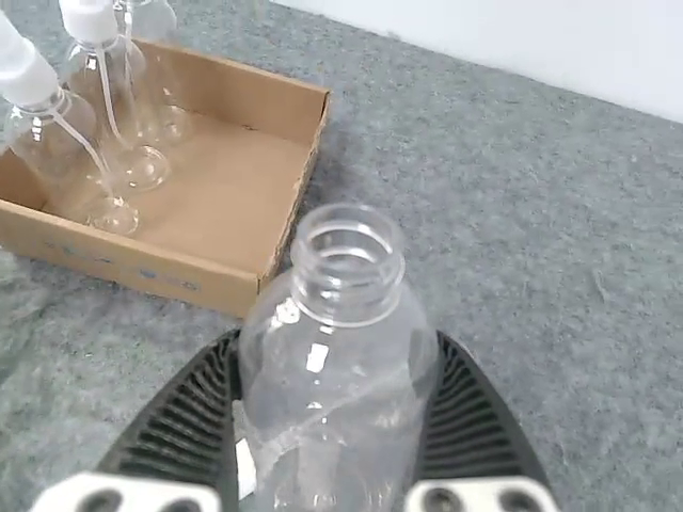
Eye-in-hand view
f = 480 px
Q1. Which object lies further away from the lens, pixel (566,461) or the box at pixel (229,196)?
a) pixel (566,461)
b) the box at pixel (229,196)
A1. b

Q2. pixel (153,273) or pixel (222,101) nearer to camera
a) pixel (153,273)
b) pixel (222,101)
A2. a

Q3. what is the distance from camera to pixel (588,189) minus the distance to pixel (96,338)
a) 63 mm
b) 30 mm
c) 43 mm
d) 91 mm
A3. d

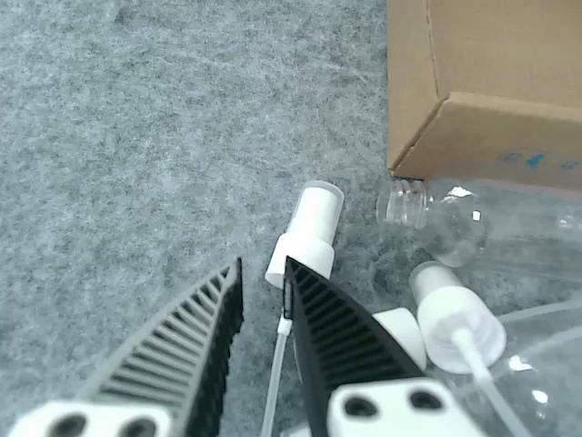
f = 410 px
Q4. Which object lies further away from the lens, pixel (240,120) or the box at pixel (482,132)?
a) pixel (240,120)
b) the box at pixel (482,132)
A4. a

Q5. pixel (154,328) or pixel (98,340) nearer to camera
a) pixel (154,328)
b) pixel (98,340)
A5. a

